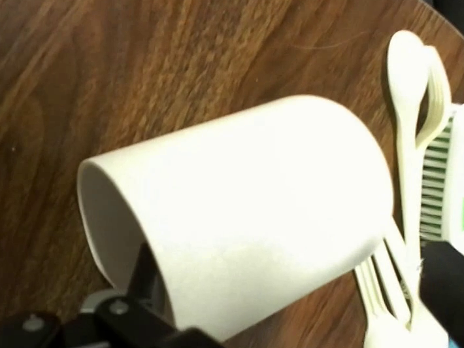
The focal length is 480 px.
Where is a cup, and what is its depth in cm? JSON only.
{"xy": [252, 195], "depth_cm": 15.1}
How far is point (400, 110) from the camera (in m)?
0.285
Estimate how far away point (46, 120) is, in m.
0.187
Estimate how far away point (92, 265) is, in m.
0.210
